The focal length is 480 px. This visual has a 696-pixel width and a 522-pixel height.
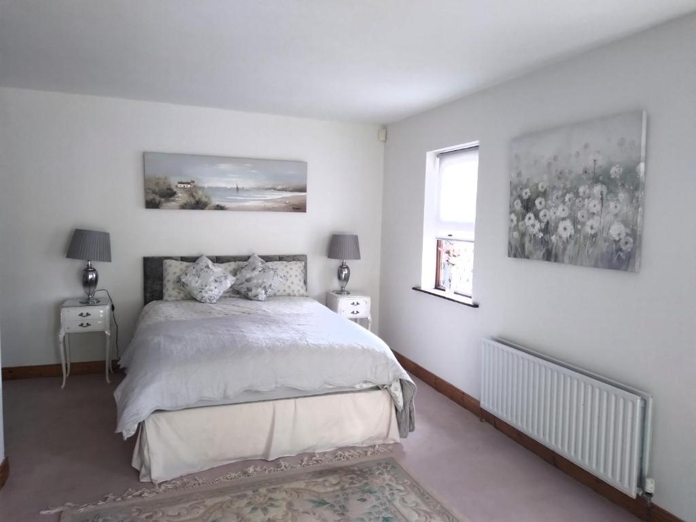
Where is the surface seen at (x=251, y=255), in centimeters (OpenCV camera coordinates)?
(-98, -6, 492)

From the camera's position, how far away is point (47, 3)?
7.89ft

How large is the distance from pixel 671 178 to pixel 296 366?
7.48ft

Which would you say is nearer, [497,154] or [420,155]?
[497,154]

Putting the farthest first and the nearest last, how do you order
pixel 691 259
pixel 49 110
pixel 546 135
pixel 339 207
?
pixel 339 207, pixel 49 110, pixel 546 135, pixel 691 259

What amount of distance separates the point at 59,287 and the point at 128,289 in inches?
22.6

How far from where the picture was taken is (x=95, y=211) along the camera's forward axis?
4430 millimetres

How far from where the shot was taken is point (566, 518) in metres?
2.53

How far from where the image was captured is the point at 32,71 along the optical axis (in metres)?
3.58

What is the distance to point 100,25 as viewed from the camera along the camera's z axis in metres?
2.67

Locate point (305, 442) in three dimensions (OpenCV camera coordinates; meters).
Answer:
(-0.27, 1.15, 3.06)

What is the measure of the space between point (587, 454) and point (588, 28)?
7.64ft

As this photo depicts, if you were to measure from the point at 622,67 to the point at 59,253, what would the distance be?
4554mm

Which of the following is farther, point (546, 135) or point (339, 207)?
point (339, 207)

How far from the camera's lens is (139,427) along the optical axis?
108 inches

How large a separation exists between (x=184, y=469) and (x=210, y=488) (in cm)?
23

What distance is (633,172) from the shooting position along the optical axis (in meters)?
2.55

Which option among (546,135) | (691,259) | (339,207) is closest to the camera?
(691,259)

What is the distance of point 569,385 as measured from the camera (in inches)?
112

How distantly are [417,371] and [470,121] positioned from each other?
92.9 inches

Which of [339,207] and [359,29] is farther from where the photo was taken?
[339,207]

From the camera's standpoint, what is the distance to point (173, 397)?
8.91 feet

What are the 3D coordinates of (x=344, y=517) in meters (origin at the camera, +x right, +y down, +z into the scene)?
(-0.02, 1.30, 2.46)
